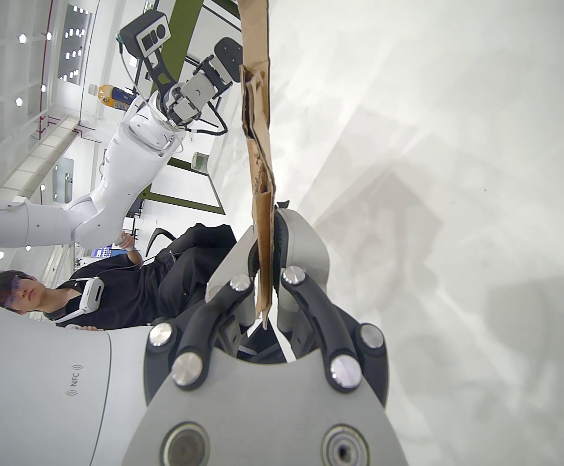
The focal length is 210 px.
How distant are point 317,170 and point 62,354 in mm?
416

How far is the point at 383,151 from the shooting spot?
0.670 feet

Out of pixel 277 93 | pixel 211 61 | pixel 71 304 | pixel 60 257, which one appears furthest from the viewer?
pixel 60 257

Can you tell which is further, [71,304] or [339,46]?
[71,304]

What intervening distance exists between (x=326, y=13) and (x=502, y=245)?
0.368 meters

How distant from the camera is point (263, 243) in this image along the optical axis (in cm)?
10.3

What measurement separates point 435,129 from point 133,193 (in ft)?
1.756

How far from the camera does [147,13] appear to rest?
0.886 feet

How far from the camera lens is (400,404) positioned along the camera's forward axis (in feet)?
0.542

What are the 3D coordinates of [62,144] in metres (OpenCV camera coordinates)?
(-4.823, -1.837, 4.601)

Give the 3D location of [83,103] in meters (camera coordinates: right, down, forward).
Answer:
(-4.445, -2.845, 4.707)

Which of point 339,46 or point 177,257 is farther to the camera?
point 177,257

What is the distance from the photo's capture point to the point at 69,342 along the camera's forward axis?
283 mm

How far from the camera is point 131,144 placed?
1.321 ft

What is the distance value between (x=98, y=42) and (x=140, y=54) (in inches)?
250.27

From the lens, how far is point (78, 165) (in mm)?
4901

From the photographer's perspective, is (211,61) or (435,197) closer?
(435,197)

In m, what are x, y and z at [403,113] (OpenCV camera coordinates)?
(0.122, -0.105, 0.191)

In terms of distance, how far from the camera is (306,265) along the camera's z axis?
0.313 feet

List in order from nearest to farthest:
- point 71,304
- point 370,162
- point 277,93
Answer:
point 370,162 → point 277,93 → point 71,304

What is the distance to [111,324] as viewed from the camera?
90.4 centimetres

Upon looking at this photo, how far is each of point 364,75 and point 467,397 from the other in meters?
0.306

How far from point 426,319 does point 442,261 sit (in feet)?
0.156
